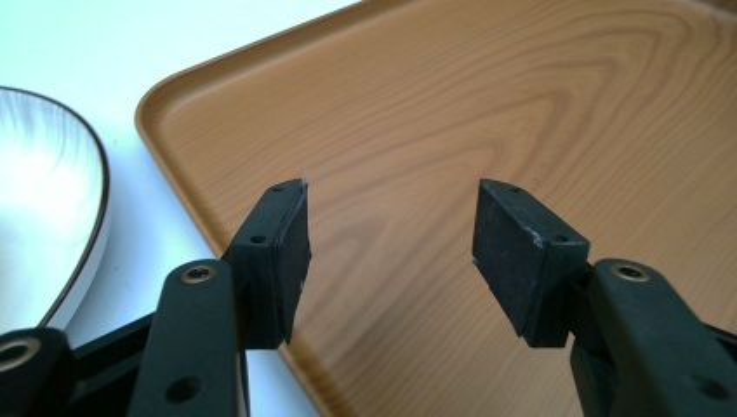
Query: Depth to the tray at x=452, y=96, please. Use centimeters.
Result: 20.7 cm.
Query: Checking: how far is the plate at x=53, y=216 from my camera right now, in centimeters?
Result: 15.5 cm.
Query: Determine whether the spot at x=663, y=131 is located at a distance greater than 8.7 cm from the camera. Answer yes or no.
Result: Yes.
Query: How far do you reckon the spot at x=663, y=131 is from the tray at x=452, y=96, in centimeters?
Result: 11.0 cm.
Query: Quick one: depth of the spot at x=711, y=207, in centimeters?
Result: 16.7 cm.
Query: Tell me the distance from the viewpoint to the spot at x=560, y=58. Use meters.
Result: 0.232 m.
